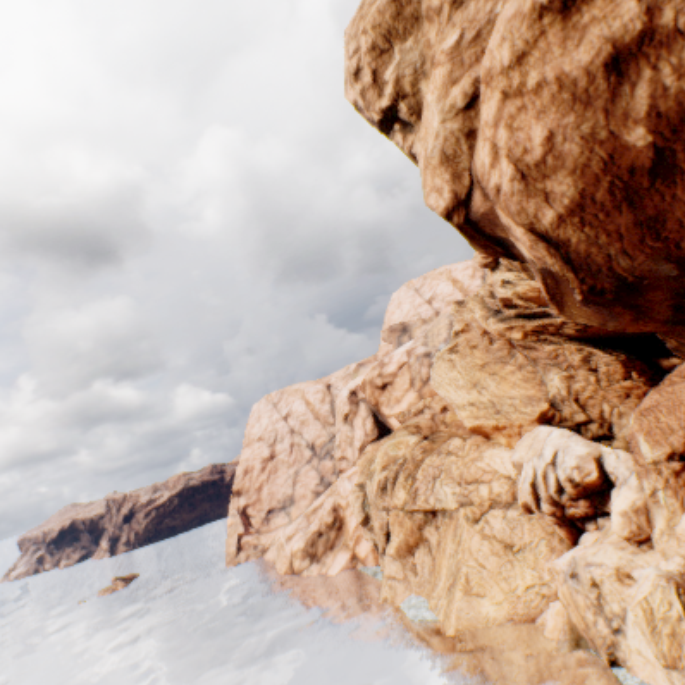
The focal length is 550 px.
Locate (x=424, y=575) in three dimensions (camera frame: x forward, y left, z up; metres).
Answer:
(62.88, -7.99, -24.16)

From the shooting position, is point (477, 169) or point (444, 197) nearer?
point (477, 169)

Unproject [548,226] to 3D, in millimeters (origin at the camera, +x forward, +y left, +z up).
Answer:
(7185, -2509, 1509)

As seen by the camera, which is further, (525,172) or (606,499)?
(606,499)

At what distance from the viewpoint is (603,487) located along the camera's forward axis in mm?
49681

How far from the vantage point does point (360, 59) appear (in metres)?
11.8

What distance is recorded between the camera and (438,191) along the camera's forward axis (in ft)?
29.4

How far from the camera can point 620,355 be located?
48328 millimetres

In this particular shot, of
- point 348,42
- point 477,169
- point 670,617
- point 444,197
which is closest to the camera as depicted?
point 477,169

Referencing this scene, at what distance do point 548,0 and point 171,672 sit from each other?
238 ft

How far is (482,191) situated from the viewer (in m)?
8.09

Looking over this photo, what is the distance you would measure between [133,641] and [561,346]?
6804 centimetres

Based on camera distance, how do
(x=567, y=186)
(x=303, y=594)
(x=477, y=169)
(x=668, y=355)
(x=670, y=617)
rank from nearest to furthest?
(x=567, y=186), (x=477, y=169), (x=670, y=617), (x=668, y=355), (x=303, y=594)

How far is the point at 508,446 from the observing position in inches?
2514

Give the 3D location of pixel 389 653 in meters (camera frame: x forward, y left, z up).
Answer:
(52.91, -3.61, -27.07)

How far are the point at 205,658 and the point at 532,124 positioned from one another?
232 feet

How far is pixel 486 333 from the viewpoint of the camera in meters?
60.5

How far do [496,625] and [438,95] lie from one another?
52.9 meters

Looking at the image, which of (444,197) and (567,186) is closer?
(567,186)

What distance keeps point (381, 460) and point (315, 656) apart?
23248 mm

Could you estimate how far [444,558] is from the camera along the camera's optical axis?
6006 cm

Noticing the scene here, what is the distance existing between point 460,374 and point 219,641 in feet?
139

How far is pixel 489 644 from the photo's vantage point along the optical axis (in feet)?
163
